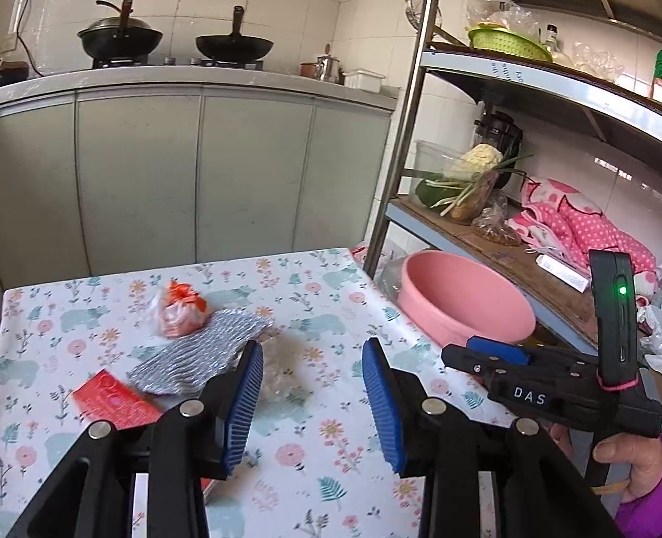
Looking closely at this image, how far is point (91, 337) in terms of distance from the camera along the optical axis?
26.2 centimetres

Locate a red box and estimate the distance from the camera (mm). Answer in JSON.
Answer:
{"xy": [116, 397], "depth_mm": 195}

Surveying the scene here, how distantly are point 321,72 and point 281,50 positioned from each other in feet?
1.085

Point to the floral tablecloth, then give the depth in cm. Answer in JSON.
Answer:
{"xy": [317, 475], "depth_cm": 20.8}

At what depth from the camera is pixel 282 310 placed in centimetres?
37.8

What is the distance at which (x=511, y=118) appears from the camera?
0.722m

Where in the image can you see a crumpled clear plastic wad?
[286,371]

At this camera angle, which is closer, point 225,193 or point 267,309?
point 267,309

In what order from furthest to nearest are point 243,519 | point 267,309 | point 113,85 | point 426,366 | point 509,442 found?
point 113,85, point 267,309, point 426,366, point 243,519, point 509,442

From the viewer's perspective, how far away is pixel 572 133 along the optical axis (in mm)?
647

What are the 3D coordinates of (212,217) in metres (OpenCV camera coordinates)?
(-0.404, -0.177, 1.034)

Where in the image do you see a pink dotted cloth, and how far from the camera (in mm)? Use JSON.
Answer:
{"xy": [586, 233], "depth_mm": 591}

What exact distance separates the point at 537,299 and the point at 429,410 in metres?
0.533

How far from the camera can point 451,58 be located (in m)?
0.543

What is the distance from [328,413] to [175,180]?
89.2 centimetres

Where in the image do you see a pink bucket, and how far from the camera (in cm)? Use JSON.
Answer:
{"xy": [461, 300], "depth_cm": 54.5}

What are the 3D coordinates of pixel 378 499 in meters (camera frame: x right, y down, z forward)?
(0.039, 0.175, 0.196)

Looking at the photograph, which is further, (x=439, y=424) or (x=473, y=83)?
(x=473, y=83)

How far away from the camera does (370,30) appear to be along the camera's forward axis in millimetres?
1203

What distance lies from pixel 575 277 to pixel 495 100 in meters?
0.591

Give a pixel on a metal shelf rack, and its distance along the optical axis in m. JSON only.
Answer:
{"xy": [409, 97], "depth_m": 0.661}

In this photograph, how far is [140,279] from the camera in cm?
35.1

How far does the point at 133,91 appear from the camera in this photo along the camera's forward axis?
0.671m
